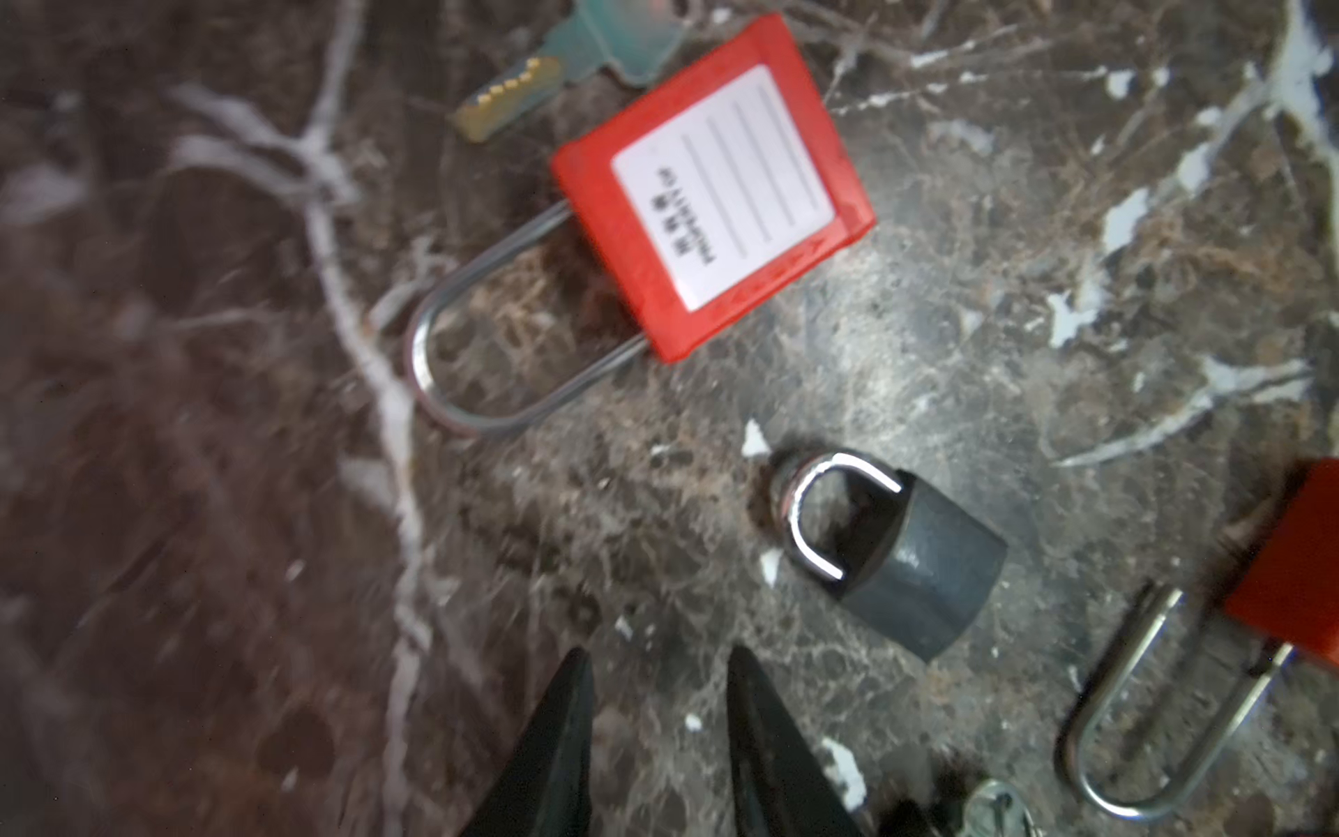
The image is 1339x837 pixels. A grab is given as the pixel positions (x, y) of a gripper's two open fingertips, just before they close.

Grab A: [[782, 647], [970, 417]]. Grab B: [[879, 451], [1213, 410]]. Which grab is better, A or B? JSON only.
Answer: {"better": "A", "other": "slips"}

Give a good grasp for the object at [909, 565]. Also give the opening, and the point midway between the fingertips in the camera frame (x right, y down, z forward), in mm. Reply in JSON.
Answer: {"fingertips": [[806, 635], [941, 432]], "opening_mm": 54, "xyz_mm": [51, 29, 109]}

